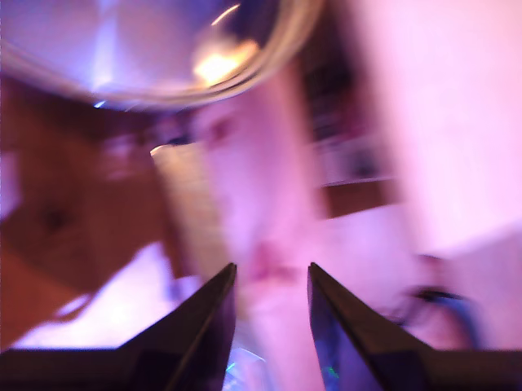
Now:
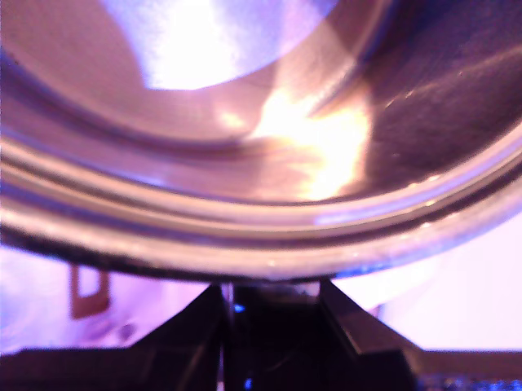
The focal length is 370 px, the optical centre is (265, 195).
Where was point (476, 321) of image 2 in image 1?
out of view
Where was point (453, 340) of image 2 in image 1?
out of view
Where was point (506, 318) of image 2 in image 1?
out of view
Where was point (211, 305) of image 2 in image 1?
on the gripper
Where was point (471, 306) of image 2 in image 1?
out of view
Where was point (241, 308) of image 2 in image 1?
moved
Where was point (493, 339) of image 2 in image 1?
out of view
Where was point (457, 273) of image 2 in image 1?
out of view
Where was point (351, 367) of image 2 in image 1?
on the gripper
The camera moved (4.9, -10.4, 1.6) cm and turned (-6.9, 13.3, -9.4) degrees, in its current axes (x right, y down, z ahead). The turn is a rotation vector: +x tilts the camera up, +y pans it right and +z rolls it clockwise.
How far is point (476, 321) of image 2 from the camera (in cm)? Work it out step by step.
Same point in image 1: out of view, so can't triangulate
Depth by eye ~ 51.8 cm
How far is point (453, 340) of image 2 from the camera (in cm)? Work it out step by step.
Same point in image 1: out of view, so can't triangulate
Depth by eye ~ 54.6 cm
